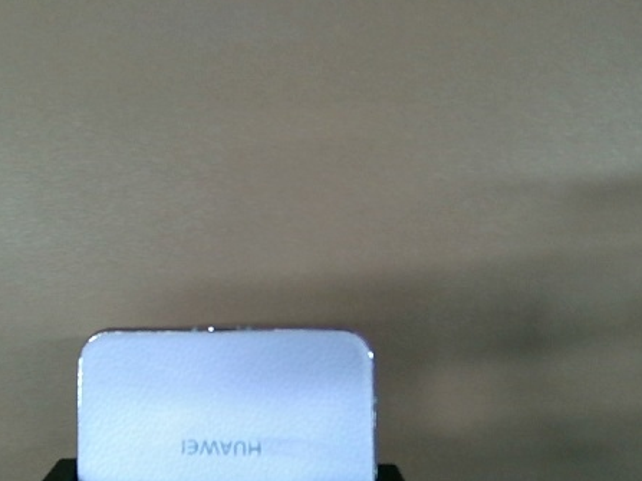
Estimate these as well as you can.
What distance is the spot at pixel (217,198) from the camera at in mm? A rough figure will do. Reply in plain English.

The camera is 176 mm from the spot at pixel (217,198).

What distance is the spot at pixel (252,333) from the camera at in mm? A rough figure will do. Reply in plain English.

The camera is 136 mm from the spot at pixel (252,333).

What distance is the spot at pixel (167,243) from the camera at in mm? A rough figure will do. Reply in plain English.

The camera is 174 mm from the spot at pixel (167,243).

